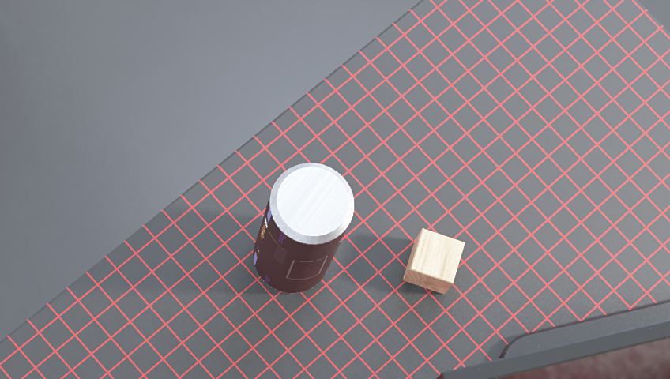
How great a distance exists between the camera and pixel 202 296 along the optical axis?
118.7 centimetres

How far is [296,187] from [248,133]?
34.71 inches

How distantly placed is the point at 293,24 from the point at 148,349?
88.6 cm

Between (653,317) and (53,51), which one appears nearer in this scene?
(653,317)

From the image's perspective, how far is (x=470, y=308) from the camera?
1.209m

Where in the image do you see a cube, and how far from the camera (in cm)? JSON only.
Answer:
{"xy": [434, 261], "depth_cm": 118.3}

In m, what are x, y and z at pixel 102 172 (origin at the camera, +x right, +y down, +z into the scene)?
(-0.258, -0.019, 1.919)

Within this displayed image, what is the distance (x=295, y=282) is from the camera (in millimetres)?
1162

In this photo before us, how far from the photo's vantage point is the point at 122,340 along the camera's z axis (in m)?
1.171

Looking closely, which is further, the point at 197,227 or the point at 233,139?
the point at 233,139

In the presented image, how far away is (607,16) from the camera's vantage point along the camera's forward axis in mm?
1290

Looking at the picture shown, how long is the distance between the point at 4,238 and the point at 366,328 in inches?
30.99

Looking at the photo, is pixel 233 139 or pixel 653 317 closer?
pixel 653 317

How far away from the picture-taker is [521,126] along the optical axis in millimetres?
1255

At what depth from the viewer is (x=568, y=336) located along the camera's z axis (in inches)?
47.29

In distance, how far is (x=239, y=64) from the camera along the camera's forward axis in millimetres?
1978

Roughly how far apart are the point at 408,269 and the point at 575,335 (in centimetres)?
12.6

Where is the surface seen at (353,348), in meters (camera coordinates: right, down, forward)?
(0.013, 0.109, 1.189)
